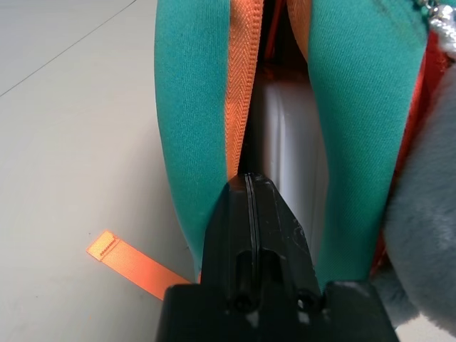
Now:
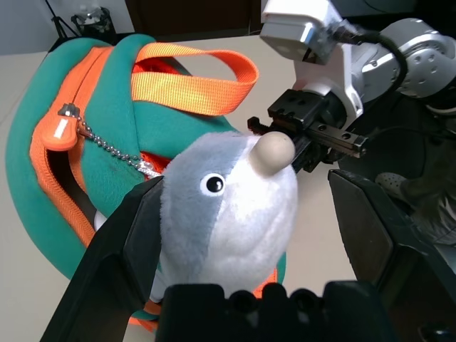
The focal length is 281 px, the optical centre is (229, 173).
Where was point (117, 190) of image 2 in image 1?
[378, 62]
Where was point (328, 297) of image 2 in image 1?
on the gripper
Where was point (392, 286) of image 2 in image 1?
on the gripper
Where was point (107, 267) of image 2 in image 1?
on the gripper
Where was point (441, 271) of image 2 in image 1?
on the gripper
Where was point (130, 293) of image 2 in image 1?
on the gripper
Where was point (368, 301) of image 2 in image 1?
on the gripper
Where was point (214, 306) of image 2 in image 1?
on the gripper
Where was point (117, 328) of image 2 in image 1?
on the gripper
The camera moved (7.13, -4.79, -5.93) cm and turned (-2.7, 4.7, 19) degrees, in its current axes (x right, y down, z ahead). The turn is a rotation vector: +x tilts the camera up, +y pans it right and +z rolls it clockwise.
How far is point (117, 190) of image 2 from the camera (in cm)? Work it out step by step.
In image 1: (378, 62)
Lens distortion: small
With the camera's turn undone = (378, 62) rotated by (2.7, -4.7, -19) degrees = (308, 12)
Shift in x = 308 - 117 = 191 px
Pixels from centre = 308 - 229 = 79 px
Depth = (focal length * move right - pixels from centre * move ahead) / shift = (281 * 7.13 - 79 * (-5.93)) / 191 = (2003.53 - (-468.47)) / 191 = 2472 / 191 = 12.9 cm
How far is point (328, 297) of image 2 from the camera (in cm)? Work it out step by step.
In image 1: it moves with the camera, so can't triangulate
Depth by eye ≈ 6.3 cm
